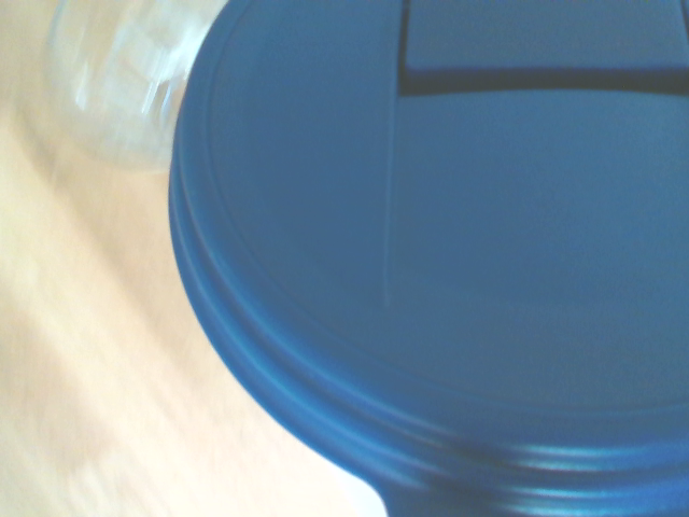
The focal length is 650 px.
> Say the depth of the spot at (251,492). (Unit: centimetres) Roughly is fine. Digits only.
43
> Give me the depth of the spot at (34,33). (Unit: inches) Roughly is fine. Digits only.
16
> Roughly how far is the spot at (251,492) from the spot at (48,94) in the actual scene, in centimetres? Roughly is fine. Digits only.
28
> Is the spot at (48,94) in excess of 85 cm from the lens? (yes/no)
No.
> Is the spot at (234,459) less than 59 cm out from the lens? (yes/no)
Yes.
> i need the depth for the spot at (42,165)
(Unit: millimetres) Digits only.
412
